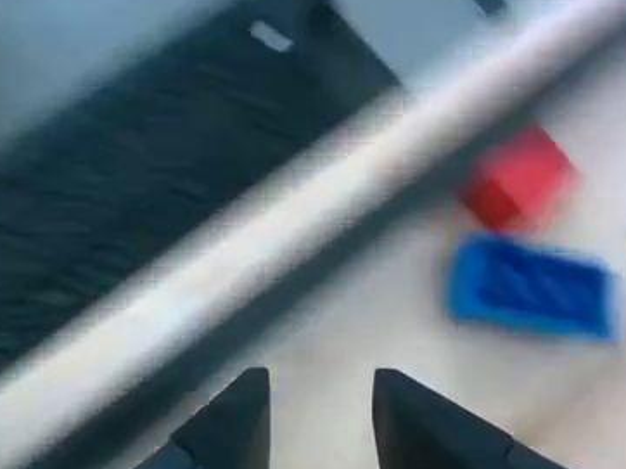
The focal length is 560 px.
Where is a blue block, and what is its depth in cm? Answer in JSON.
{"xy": [524, 288], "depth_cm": 22.5}
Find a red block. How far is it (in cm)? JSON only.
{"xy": [524, 173], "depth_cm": 23.8}
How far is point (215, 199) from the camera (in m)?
0.516
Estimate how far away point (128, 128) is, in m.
0.514
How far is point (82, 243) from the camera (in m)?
0.488
